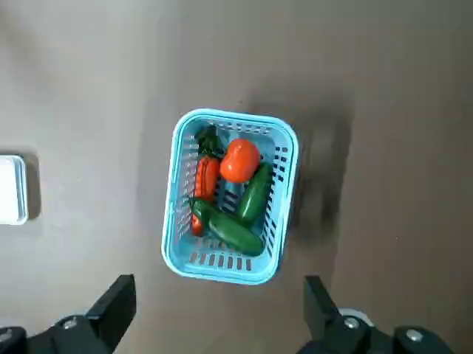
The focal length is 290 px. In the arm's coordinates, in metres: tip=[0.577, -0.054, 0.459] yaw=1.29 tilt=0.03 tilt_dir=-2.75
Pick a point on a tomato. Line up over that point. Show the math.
Tomato: at (241, 161)
Going straight down, the gripper lands at: (238, 184)
Error right in the picture ≈ 0.007 m
Error up in the picture ≈ 0.052 m
Picture right, in the arm's axes = (cos(yaw), sin(yaw)) = (cos(1.29), sin(1.29)) = (0.277, 0.961)
Picture up, in the arm's axes = (-sin(yaw), cos(yaw)) = (-0.961, 0.277)
Move = error right × picture right + error up × picture up = 0.007 × (0.277, 0.961) + 0.052 × (-0.961, 0.277) = (-0.048, 0.021) m
New position = tip + move = (0.577, -0.054) + (-0.048, 0.021) = (0.529, -0.033) m
Distance to move = √((-0.048)² + 0.021²) = 0.052 m
Lined up already (within 0.02 m)? 0.052 ≥ 0.02, so no
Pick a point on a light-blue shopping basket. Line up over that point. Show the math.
Light-blue shopping basket: at (221, 271)
Going straight down, the gripper lands at: (238, 184)
Error right in the picture ≈ -0.027 m
Error up in the picture ≈ -0.130 m
Picture right, in the arm's axes = (cos(yaw), sin(yaw)) = (cos(1.29), sin(1.29)) = (0.277, 0.961)
Picture up, in the arm's axes = (-sin(yaw), cos(yaw)) = (-0.961, 0.277)
Move = error right × picture right + error up × picture up = -0.027 × (0.277, 0.961) + (-0.130) × (-0.961, 0.277) = (0.117, -0.062) m
New position = tip + move = (0.577, -0.054) + (0.117, -0.062) = (0.694, -0.116) m
Distance to move = √(0.117² + (-0.062)²) = 0.132 m
Lined up already (within 0.02 m)? 0.132 ≥ 0.02, so no
